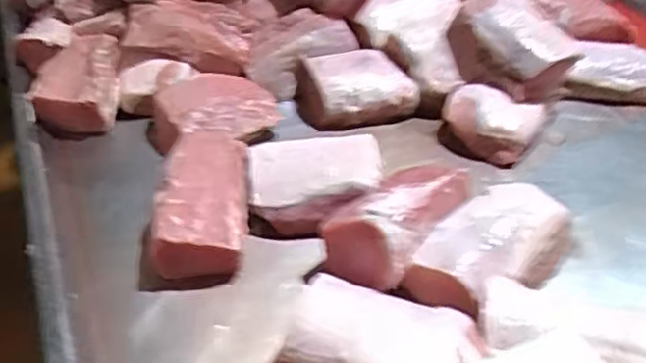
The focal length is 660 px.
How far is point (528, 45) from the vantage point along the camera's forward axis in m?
0.867

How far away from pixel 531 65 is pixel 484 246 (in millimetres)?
333

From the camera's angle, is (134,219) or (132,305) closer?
(132,305)

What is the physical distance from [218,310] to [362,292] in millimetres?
154

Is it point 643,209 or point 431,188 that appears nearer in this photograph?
point 431,188

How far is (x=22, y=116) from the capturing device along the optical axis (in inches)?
35.59

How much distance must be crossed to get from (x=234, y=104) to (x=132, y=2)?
25.1 cm

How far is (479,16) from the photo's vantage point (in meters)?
0.886

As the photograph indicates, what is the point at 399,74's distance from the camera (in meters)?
0.931

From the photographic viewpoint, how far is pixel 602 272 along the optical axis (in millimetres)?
702

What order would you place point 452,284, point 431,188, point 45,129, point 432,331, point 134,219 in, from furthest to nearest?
point 45,129
point 134,219
point 431,188
point 452,284
point 432,331

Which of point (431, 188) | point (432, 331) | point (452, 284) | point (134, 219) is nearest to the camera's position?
point (432, 331)

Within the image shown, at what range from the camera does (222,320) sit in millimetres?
660

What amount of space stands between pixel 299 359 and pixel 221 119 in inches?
15.05

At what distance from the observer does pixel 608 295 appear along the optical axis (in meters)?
0.667

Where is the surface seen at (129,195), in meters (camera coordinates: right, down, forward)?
(-0.233, 0.017, 0.791)

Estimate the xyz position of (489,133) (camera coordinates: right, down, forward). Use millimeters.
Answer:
(219, -63, 863)

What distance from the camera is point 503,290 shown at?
61.7 centimetres

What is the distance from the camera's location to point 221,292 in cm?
69.3

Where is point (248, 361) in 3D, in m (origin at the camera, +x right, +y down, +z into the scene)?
(-0.072, 0.176, 0.641)

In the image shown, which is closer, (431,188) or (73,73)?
(431,188)

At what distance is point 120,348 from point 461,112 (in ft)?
1.729

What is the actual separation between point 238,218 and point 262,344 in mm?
146
